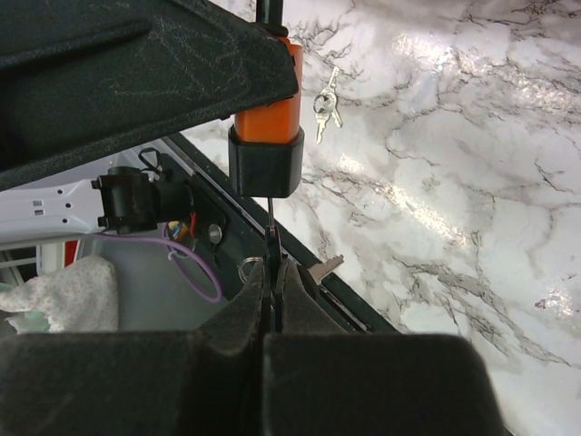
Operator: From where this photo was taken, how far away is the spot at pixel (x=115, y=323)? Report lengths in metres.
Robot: About 0.790 metres
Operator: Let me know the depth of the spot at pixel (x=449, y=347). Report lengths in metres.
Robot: About 0.033 metres
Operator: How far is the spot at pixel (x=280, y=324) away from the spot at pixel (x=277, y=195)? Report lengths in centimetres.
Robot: About 3.8 centimetres
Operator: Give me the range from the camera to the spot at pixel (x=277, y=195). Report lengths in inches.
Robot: About 4.1 inches
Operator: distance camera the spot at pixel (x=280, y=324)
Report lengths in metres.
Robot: About 0.084 metres
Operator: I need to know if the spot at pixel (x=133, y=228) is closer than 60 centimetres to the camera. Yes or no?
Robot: Yes
